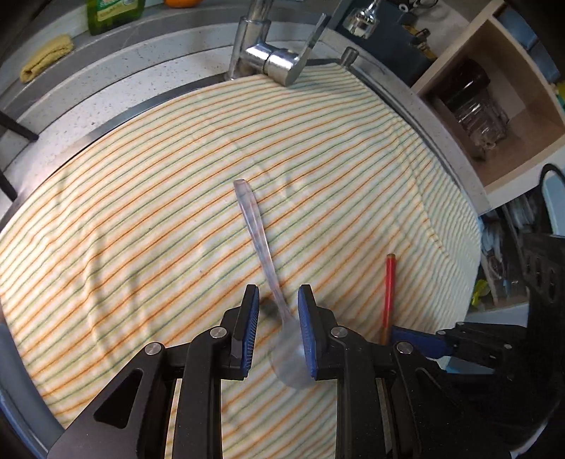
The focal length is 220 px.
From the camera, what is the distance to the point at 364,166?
0.651ft

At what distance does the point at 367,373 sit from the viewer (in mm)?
58

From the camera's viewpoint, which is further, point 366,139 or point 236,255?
point 366,139

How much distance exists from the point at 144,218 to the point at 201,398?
0.393ft

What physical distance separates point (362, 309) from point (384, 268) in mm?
42

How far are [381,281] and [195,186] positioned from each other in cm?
16.3

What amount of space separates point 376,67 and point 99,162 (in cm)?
53.4

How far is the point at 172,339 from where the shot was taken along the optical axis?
0.11 metres

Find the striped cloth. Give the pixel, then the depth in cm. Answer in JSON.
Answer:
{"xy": [141, 219], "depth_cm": 12.6}

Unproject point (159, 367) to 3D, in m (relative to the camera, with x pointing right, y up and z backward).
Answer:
(-0.046, -0.051, -0.063)

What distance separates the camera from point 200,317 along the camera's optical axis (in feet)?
0.39

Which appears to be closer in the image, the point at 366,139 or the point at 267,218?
the point at 267,218

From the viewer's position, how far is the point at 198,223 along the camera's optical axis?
0.450ft

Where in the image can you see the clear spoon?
(263, 254)

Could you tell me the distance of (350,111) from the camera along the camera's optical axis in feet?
0.74

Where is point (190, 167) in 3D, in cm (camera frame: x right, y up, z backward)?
(-6.6, 5.1, -14.7)

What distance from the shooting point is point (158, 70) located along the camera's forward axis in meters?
0.21

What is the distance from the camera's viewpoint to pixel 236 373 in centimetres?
6.8
